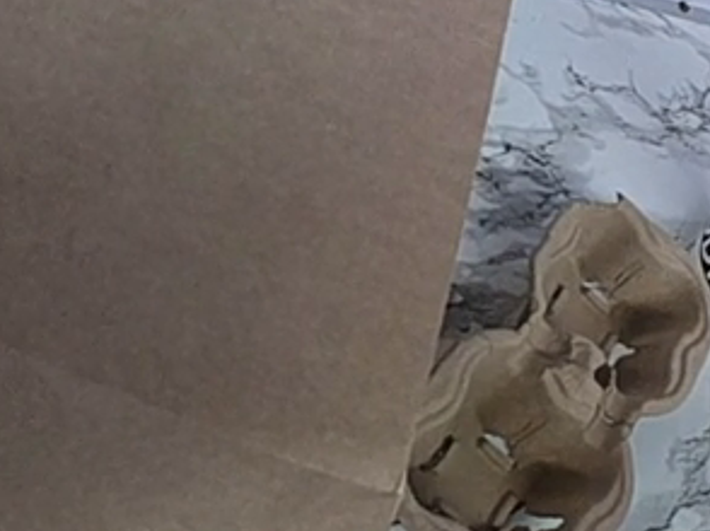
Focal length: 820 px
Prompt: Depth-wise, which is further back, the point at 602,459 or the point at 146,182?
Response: the point at 602,459

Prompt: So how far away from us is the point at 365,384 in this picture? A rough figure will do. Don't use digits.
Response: twenty-two centimetres

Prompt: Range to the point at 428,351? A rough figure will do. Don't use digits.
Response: twenty-three centimetres

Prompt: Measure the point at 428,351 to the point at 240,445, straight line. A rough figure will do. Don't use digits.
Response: six centimetres

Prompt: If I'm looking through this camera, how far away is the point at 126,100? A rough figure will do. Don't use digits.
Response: twenty-three centimetres

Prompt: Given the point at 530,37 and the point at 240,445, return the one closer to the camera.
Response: the point at 240,445

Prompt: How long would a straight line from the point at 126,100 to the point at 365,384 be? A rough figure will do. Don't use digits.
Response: eleven centimetres

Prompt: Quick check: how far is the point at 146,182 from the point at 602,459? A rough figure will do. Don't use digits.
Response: twenty-three centimetres

